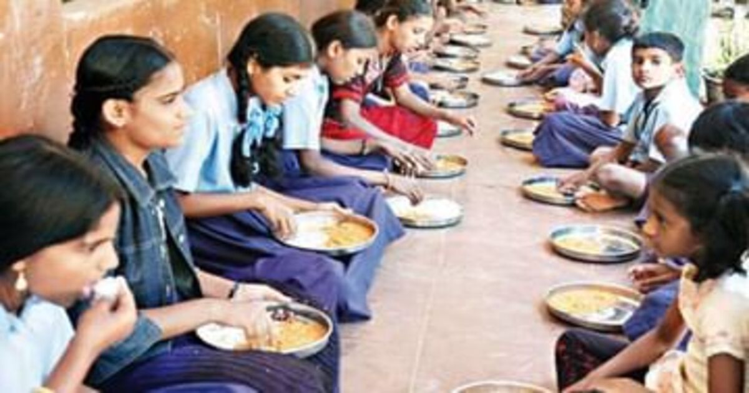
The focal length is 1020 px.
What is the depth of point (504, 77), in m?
7.004
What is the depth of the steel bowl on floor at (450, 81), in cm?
668.0
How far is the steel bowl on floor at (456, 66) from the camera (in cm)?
723.8
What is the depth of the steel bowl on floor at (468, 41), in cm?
833.6
